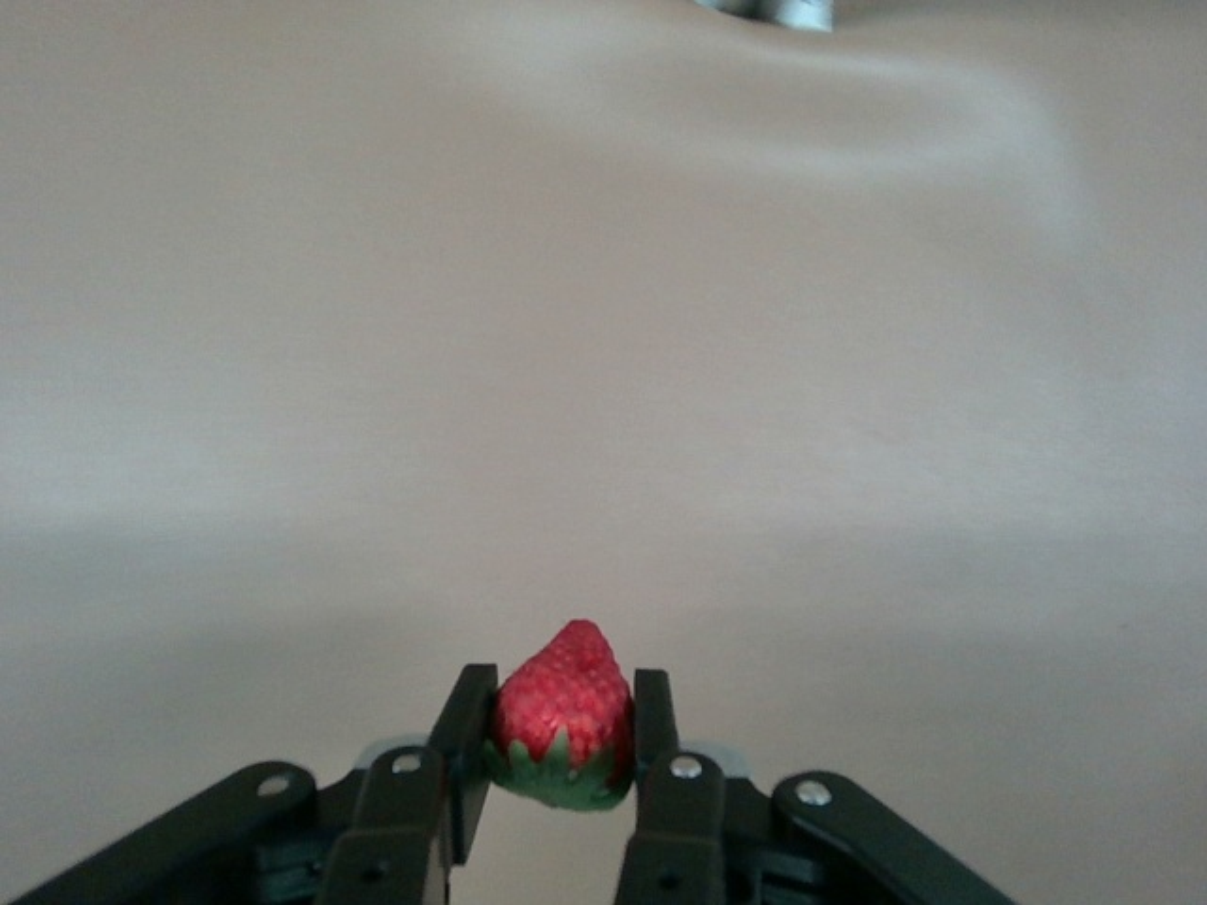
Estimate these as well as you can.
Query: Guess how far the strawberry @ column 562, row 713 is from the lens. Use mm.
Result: 133 millimetres
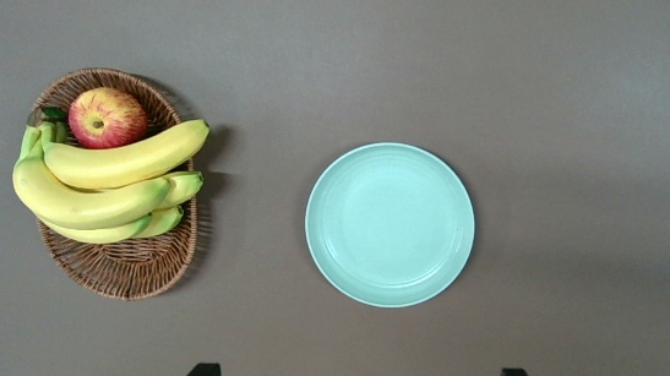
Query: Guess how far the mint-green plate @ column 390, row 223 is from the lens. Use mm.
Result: 578 millimetres
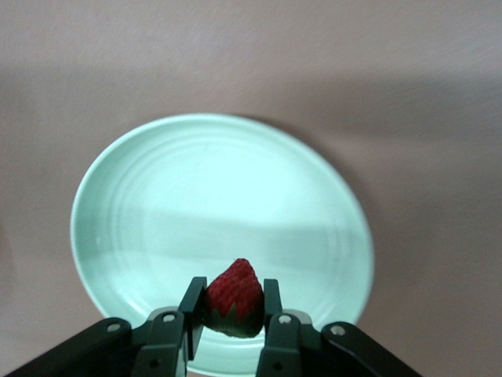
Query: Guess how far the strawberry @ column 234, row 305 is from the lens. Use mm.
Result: 132 millimetres
